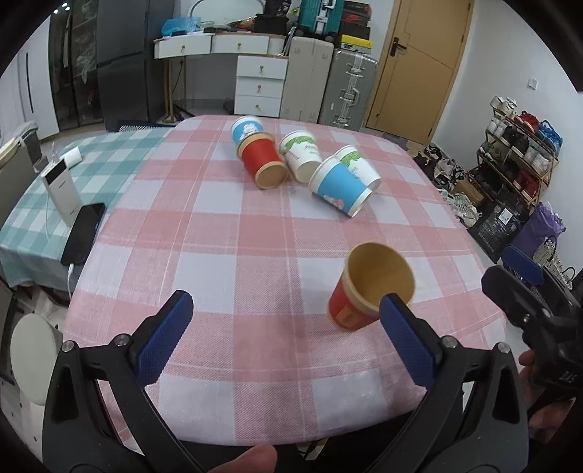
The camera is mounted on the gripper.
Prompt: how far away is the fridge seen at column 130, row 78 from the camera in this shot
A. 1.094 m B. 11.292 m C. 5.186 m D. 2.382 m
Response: A.

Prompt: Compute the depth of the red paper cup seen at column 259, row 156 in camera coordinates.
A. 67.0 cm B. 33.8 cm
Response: B.

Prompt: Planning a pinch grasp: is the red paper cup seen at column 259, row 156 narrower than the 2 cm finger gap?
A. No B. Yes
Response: A.

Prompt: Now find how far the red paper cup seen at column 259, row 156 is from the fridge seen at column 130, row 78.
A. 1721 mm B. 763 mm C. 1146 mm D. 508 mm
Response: A.

